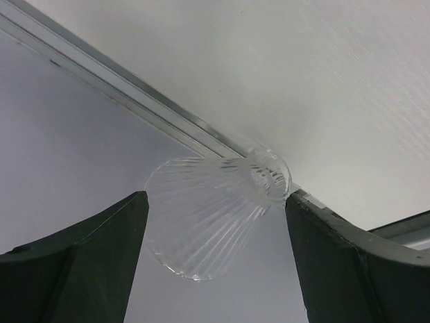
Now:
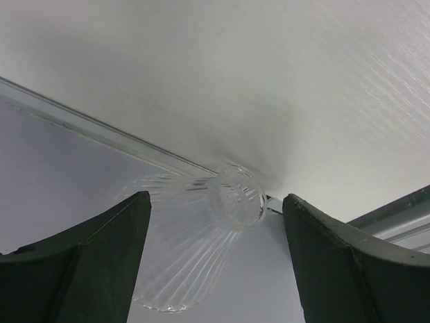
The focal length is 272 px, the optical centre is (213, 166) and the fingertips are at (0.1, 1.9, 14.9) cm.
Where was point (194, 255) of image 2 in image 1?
[220, 229]
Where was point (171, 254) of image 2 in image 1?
[200, 226]
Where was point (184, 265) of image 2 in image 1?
[211, 238]
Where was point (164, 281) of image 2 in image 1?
[191, 251]
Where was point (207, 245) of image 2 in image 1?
[233, 220]
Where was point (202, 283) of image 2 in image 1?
[226, 256]
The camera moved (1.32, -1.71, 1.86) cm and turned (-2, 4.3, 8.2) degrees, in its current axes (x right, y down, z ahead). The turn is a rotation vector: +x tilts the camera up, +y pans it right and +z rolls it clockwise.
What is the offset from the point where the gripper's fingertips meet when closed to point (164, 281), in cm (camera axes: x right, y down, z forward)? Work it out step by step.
Same point in image 1: (191, 251)
Lens distortion: small
Corrected for the turn = (191, 251) rotated by (2, -4.3, -8.2) degrees = (182, 245)
Shift in y = 245 - 281 = -36 px
Pixels from centre = 245 - 166 = 79 px
Depth = (focal length * move down - pixels from centre * move ahead) / shift = (272 * (-1.71) - 79 * 1.86) / (-36) = (-465.12 - 146.94) / (-36) = -612.06 / (-36) = 17.0 cm
Right of the camera = (x - centre x) * depth / focal length = (164 - 213) * 17.0 / 272 = -3.1 cm
Down from the camera = (y - centre y) * depth / focal length = (281 - 166) * 17.0 / 272 = 7.2 cm
From the fingertips = (right, down, depth) - fingertips = (-3.1, 7.2, 17.0) - (0.1, 1.9, 14.9) = (-3.2, 5.3, 2.1) cm
Would the fingertips close on that exact spot? no
